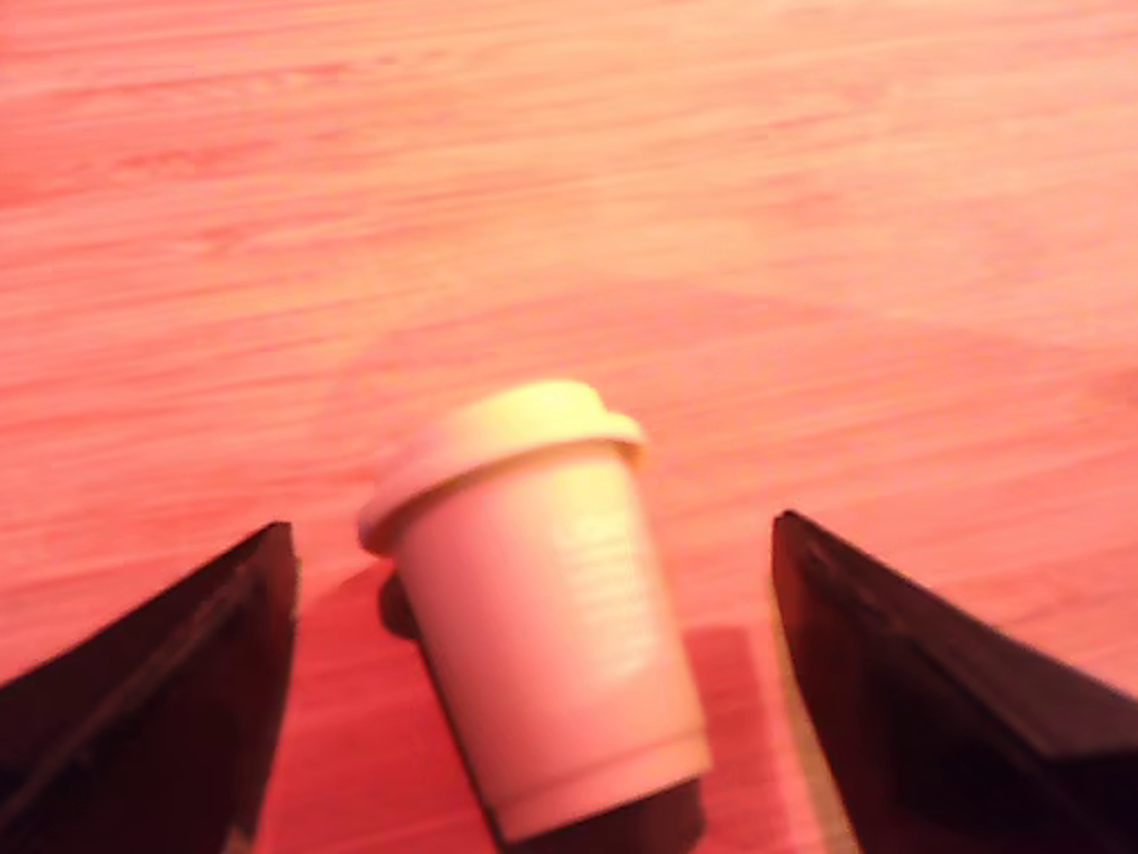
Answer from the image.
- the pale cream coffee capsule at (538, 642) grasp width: 3 centimetres
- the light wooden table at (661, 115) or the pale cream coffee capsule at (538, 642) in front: the pale cream coffee capsule
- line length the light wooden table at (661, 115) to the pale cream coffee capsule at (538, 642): 12 centimetres
